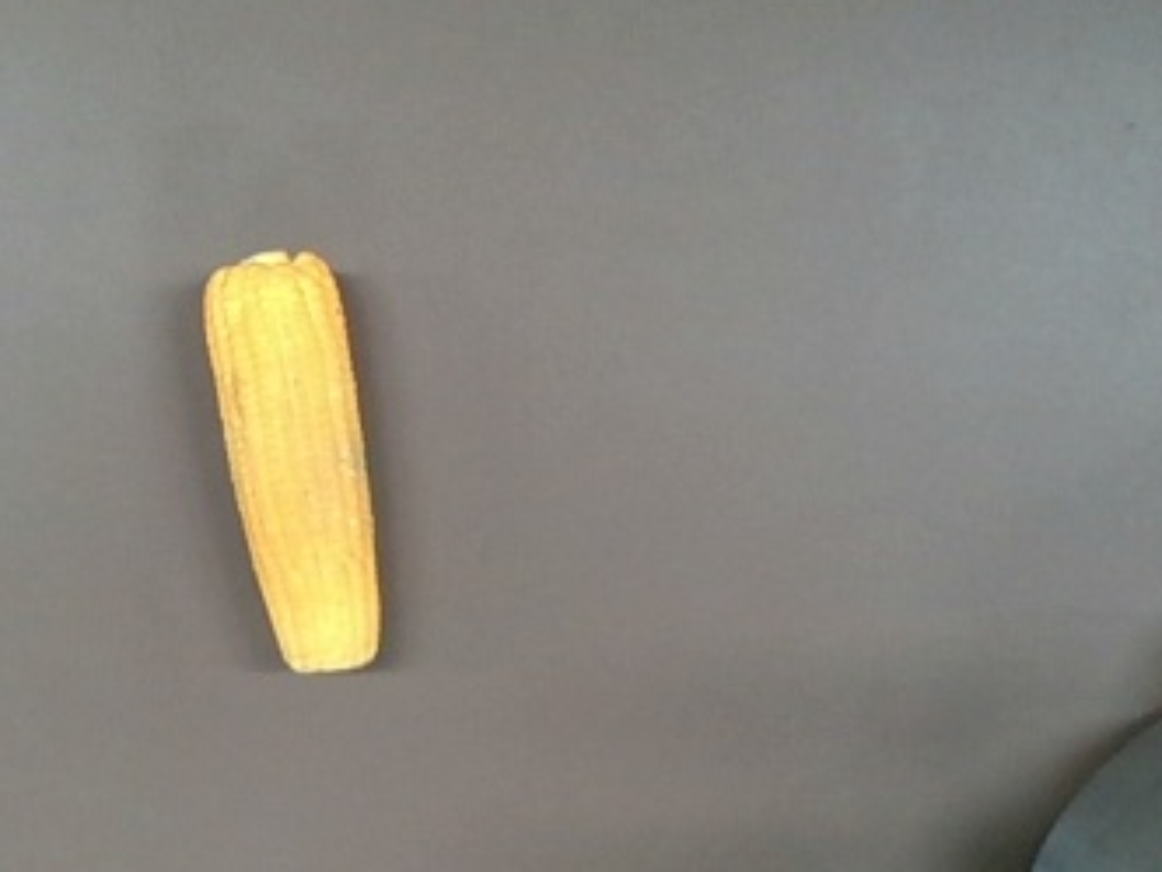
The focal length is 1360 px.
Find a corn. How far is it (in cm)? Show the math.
Position in the image: (281, 362)
Opposite edges: (263, 253), (332, 671)
Size in the image = √((332 − 263)² + (671 − 253)²) = 424 px
True size ≈ 15.3 cm
Distance from the camera = focal length × true size ÷ size in the image = 1360 × 15.3 ÷ 424 = 49.1 cm
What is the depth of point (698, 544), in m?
0.539
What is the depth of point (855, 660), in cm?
54.8
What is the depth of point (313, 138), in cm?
50.9
